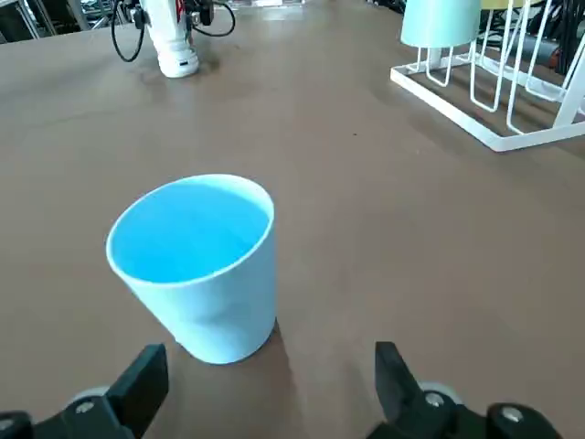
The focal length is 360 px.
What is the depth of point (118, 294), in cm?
24.4
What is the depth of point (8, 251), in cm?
29.2
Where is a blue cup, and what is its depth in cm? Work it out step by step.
Location: (189, 247)
Endpoints: (189, 178), (192, 354)
Apparent size = sqrt((192 - 189)^2 + (354 - 178)^2) = 176 px
Actual size: about 9.5 cm
Depth = focal length * actual size / apparent size = 360 * 9.5 / 176 = 19.4 cm
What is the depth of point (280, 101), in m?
0.47
